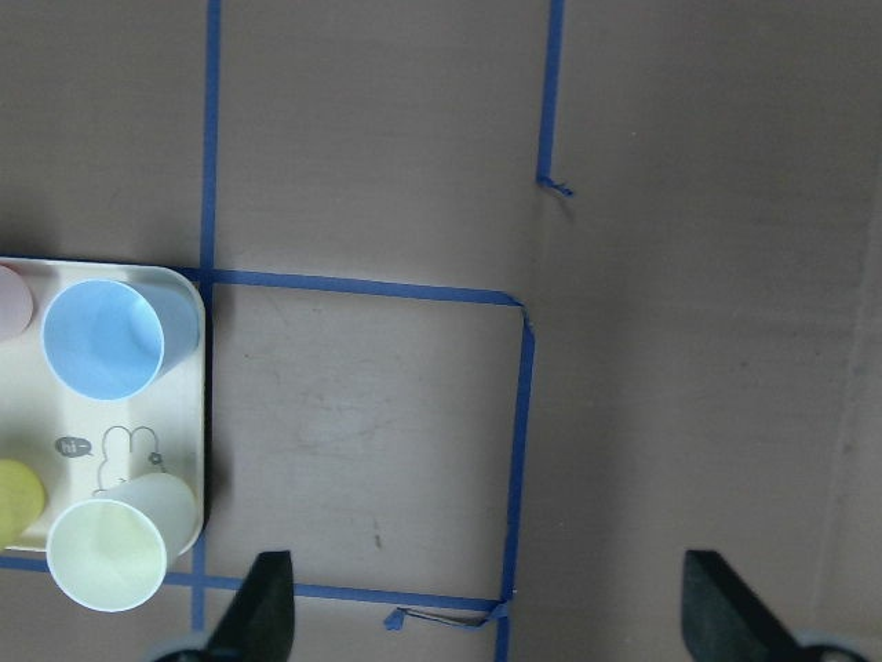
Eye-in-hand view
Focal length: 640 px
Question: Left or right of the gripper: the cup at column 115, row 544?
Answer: Left

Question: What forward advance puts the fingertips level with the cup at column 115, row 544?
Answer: About 290 mm

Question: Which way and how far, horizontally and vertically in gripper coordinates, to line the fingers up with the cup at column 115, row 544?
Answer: 255 mm left and 130 mm down

